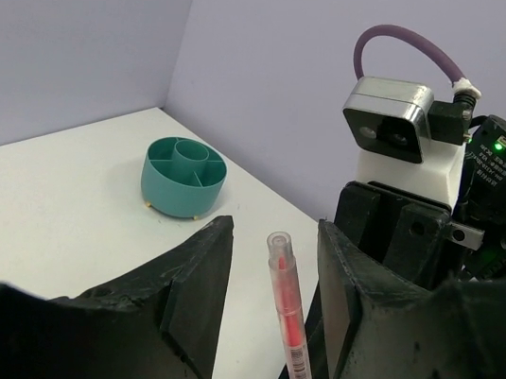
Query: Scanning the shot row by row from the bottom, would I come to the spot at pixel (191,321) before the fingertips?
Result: Yes.
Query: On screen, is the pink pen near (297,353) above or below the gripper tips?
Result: In the picture, the pink pen near (297,353) is below the gripper tips.
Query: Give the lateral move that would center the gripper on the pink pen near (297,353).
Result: 1.0 centimeters to the right, approximately.
